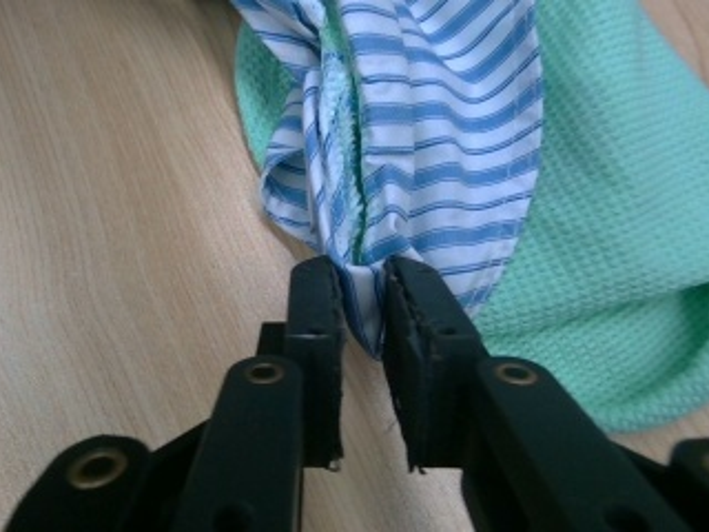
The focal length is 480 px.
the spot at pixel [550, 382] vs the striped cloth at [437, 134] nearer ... the spot at pixel [550, 382]
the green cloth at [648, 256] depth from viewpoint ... 12.4 cm
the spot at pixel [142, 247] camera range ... 12.7 cm
